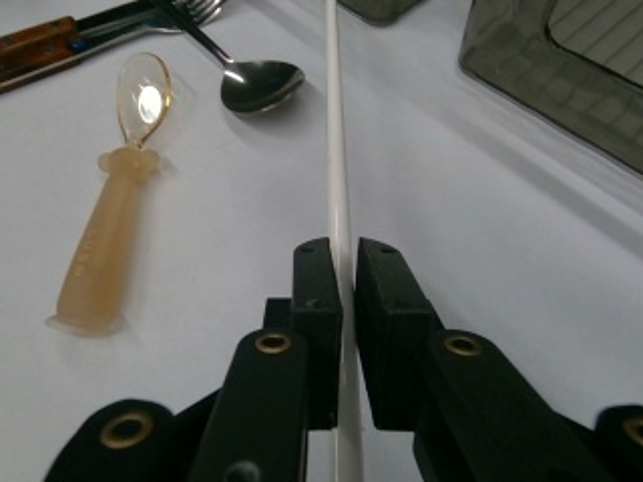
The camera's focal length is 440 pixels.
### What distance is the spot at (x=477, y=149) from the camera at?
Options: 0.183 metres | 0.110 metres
0.183 metres

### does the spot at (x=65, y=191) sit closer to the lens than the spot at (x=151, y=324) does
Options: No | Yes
No

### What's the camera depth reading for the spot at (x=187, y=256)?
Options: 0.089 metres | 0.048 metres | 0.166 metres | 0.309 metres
0.166 metres

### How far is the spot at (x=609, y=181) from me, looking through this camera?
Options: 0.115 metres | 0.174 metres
0.174 metres

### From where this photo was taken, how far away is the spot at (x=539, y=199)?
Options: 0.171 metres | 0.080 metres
0.171 metres

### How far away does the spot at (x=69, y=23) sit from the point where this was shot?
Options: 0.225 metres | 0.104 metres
0.225 metres

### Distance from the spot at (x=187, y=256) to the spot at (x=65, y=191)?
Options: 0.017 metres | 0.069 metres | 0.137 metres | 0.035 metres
0.069 metres

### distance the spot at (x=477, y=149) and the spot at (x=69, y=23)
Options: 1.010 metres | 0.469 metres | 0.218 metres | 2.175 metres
0.218 metres

